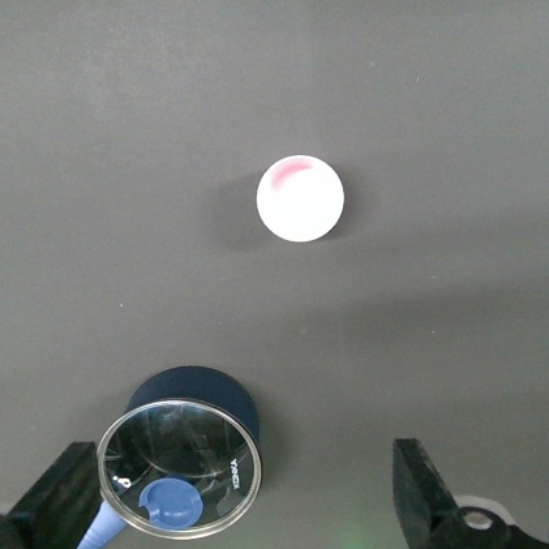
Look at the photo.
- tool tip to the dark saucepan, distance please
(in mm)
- 396 mm.
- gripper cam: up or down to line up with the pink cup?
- Up.
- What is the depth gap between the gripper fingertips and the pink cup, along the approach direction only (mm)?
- 301 mm.
